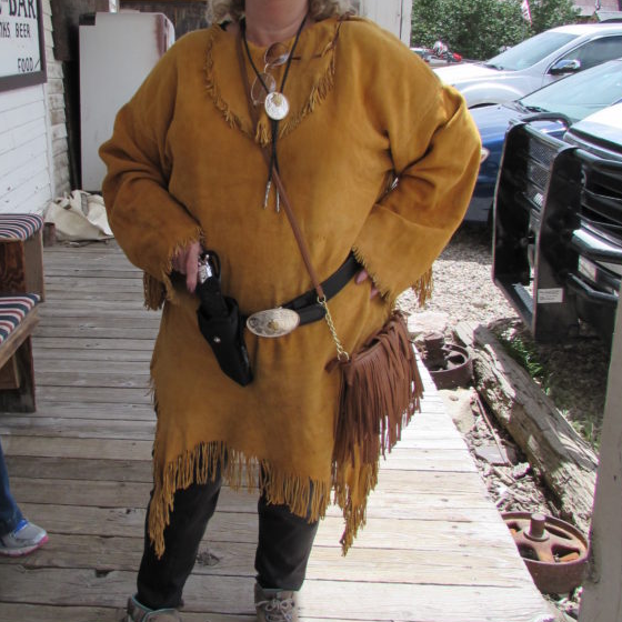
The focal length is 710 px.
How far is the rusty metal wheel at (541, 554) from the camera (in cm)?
234.8
